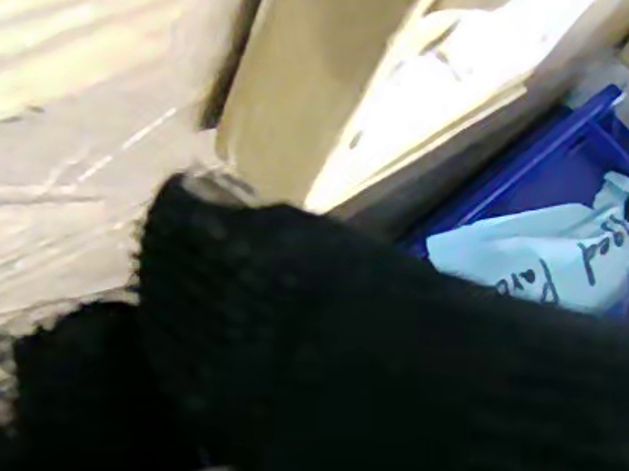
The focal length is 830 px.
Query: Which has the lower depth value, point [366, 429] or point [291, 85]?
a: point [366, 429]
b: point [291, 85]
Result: a
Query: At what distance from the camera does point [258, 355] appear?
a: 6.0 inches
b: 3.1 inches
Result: b
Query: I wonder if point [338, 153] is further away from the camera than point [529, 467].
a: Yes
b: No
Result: a
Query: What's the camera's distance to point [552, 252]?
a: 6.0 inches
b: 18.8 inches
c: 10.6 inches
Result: b
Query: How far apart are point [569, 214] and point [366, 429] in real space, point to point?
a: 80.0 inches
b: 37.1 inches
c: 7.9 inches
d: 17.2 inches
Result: d
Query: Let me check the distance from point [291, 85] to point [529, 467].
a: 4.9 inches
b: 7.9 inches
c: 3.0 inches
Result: a
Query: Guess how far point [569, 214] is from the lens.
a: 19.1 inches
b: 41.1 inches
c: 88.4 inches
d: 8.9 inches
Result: a
